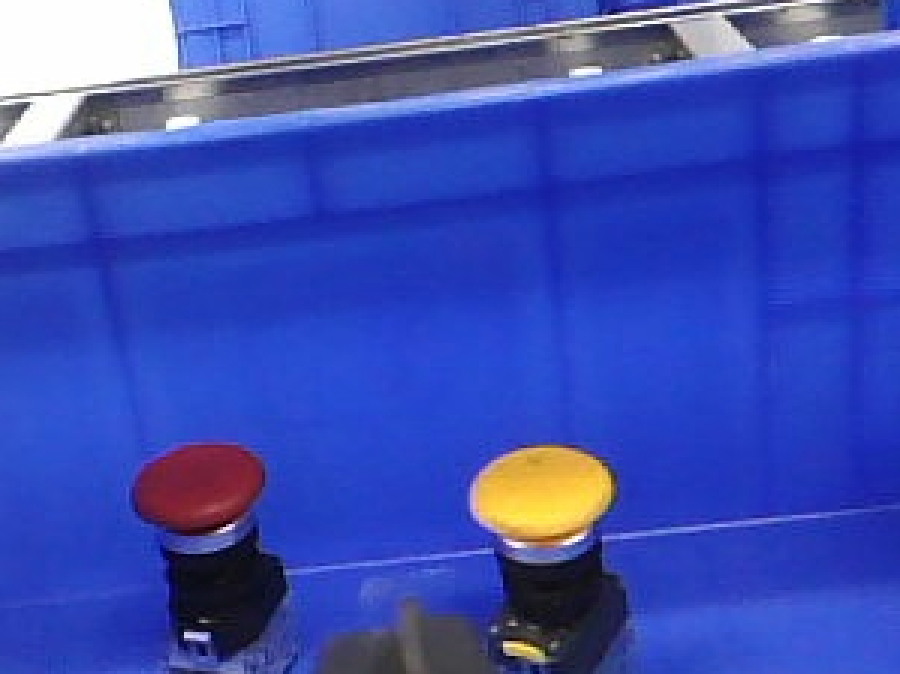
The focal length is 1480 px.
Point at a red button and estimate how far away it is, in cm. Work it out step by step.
Position in the image: (206, 488)
Edge pixels: (133, 490), (263, 490)
Apparent size = 263 - 133 = 130 px
True size: about 3.8 cm
Depth = focal length * true size / apparent size = 1480 * 3.8 / 130 = 43.3 cm
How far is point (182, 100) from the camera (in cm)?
113.8
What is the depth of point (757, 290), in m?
0.466
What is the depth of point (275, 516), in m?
0.501
